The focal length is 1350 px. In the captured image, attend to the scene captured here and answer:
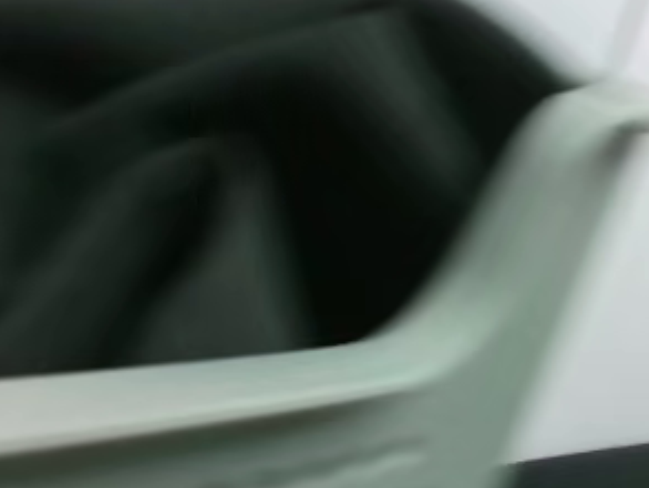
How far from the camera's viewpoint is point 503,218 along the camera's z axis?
18.3cm

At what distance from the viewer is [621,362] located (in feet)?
2.26

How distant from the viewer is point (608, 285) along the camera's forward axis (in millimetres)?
651

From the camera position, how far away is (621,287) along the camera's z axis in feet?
2.17

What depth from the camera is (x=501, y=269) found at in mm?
182

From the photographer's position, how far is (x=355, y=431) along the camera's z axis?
18.0 centimetres

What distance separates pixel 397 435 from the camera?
0.19m

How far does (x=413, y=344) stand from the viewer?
6.74 inches

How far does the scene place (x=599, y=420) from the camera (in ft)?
2.28
